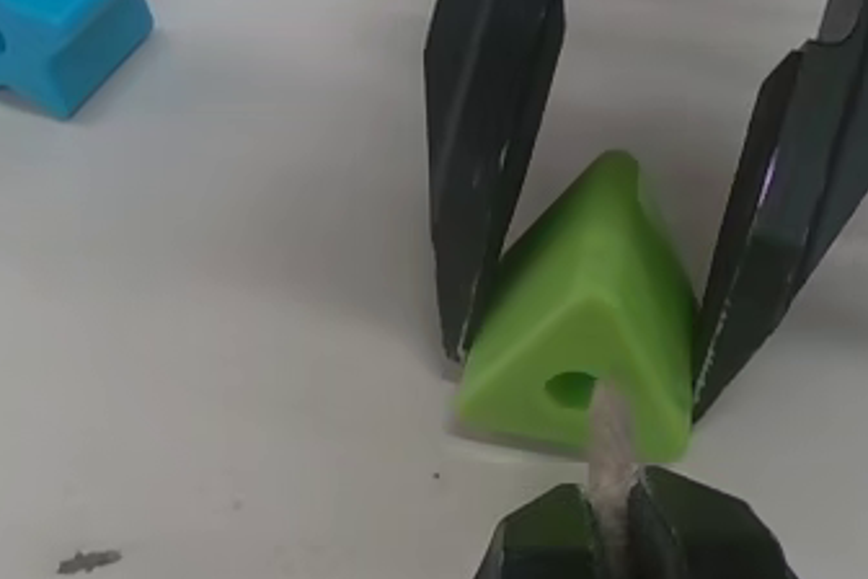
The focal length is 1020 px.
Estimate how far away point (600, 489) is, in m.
0.104
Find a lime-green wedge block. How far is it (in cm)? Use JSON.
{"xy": [587, 319], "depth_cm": 12.5}
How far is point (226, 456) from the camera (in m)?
0.134
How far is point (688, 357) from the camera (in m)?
0.141
